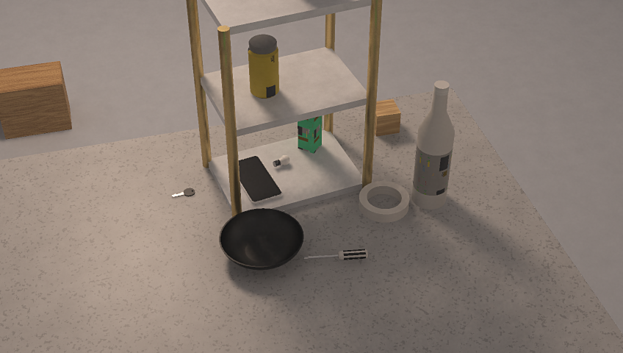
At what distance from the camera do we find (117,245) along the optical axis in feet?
6.026

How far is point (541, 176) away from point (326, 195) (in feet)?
4.867

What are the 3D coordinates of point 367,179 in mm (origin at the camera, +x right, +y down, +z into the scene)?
(124, 6, 1946)

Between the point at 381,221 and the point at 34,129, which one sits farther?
the point at 34,129

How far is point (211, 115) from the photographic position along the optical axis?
3.478m

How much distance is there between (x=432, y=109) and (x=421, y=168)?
0.142m

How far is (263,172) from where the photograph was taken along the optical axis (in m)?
1.980

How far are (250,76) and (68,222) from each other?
50.6 cm

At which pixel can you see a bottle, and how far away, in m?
(433, 152), 1.821 m

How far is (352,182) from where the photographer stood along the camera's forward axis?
196.8cm

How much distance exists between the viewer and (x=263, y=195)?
1.919 m

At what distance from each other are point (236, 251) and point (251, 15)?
19.37 inches

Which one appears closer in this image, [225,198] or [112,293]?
[112,293]

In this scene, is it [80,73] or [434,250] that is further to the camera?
[80,73]

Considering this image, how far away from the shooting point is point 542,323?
167.5 centimetres

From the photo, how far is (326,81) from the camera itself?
1860 mm

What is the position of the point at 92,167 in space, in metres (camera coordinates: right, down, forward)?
(-0.505, -0.021, 2.032)

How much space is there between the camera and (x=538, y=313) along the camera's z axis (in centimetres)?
169.5
